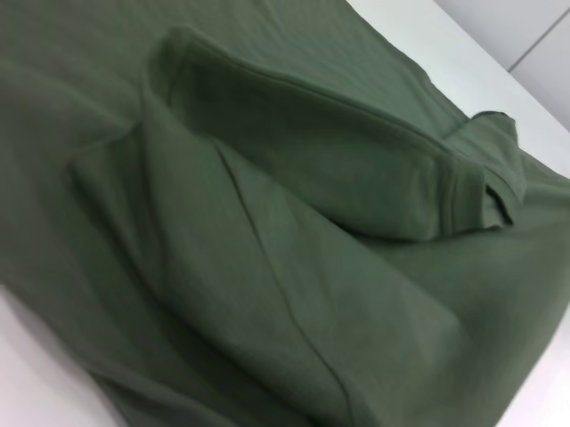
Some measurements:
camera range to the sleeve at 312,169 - 33.3 cm
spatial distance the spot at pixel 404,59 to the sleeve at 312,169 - 27.9 cm
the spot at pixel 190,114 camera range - 31.3 cm
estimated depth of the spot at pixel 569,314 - 41.8 cm
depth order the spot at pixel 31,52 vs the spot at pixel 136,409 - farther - the spot at pixel 31,52
